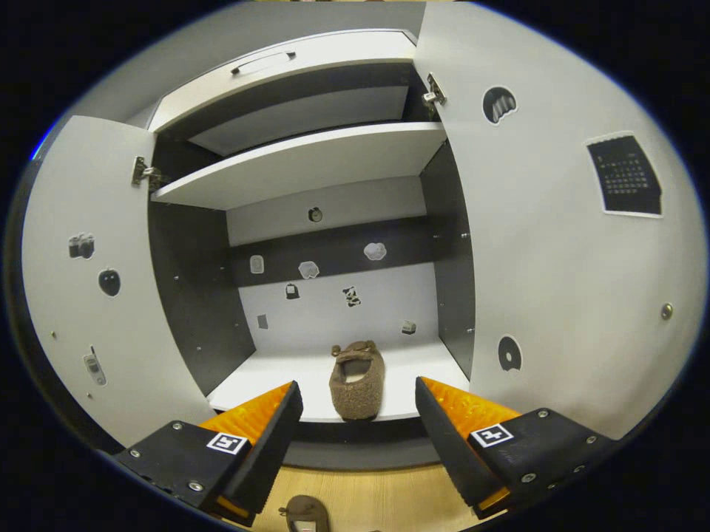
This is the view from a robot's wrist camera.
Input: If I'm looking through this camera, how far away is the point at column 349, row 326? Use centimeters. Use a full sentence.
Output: The z-distance from the camera to the point at column 349, row 326 is 56.7 cm.
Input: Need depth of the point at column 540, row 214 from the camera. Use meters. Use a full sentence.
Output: Seen from the camera, the point at column 540, row 214 lies at a depth of 0.128 m.
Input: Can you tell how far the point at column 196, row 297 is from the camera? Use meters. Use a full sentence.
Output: Looking through the camera, the point at column 196, row 297 is about 0.411 m away.
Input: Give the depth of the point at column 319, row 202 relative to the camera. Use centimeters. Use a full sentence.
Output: In this image, the depth of the point at column 319, row 202 is roughly 54.2 cm.
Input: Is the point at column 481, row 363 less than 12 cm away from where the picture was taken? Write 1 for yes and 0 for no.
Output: 0
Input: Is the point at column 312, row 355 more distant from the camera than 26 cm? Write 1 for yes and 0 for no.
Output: 1
